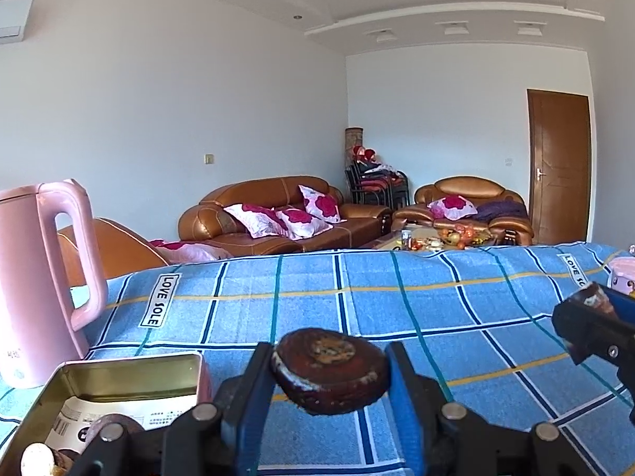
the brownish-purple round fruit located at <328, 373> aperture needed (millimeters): 39
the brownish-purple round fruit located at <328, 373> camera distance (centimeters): 10
